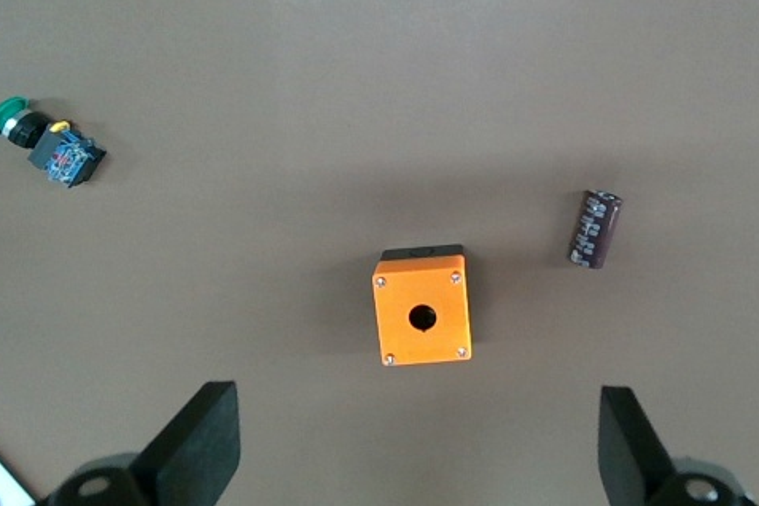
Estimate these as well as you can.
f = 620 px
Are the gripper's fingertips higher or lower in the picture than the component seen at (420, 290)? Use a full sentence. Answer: In the picture, the gripper's fingertips appear lower than the component seen at (420, 290).
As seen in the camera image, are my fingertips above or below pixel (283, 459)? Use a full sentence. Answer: The fingertips appear above pixel (283, 459) in the camera image.
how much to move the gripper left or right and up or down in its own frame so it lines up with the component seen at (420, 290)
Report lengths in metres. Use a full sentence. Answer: Aligning the claw with the component seen at (420, 290) in the gripper's frame takes 0.021 metres to the left and 0.065 metres down.
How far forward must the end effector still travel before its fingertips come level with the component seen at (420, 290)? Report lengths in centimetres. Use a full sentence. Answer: In the pointing direction, the distance still to close between the jaws and the component seen at (420, 290) is 31.2 centimetres.
